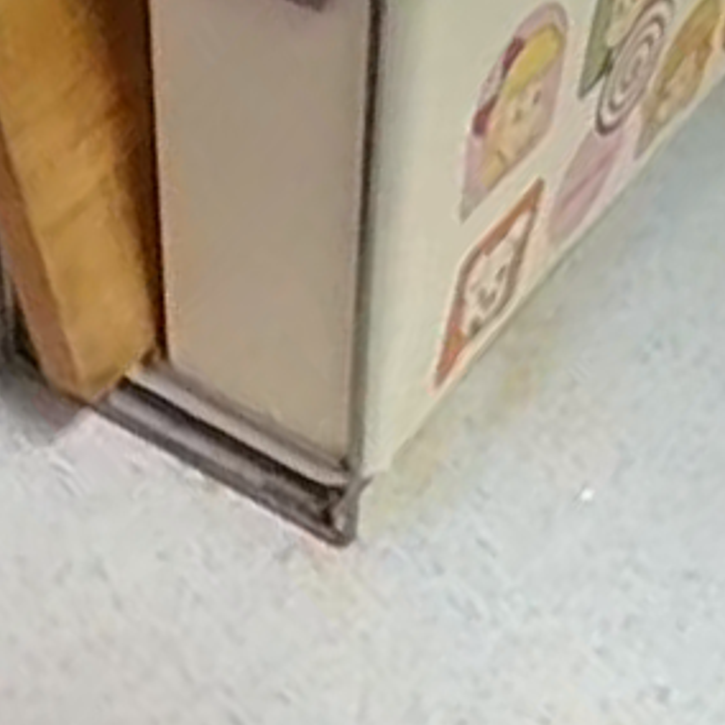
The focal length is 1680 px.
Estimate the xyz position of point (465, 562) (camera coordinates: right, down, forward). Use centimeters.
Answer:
(3.6, 7.0, 59.1)

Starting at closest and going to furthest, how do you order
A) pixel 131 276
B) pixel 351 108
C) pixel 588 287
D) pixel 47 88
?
1. pixel 351 108
2. pixel 47 88
3. pixel 131 276
4. pixel 588 287

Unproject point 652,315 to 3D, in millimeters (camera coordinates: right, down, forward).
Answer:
(117, -19, 679)

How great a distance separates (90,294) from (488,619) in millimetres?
173

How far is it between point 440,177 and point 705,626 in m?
0.194

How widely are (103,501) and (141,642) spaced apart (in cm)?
6.1

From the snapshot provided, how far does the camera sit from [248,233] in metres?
0.513

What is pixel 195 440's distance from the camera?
611mm

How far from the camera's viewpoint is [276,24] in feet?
1.467

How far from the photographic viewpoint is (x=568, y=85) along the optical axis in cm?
54.2

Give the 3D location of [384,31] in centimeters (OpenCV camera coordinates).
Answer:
(0.6, -8.6, 43.2)

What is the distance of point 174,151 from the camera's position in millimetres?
510

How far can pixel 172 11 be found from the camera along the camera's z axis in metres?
0.472

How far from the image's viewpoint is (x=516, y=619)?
57.7 centimetres

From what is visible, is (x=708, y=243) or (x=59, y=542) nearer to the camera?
(x=59, y=542)

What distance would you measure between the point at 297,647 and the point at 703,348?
21.3 centimetres

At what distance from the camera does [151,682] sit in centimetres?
54.9

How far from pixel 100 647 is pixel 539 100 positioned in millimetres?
228

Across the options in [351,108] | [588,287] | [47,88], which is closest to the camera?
[351,108]

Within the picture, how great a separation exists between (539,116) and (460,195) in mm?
46

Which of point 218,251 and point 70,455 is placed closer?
point 218,251

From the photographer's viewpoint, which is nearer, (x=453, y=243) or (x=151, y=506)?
(x=453, y=243)

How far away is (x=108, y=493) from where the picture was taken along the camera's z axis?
0.601 meters
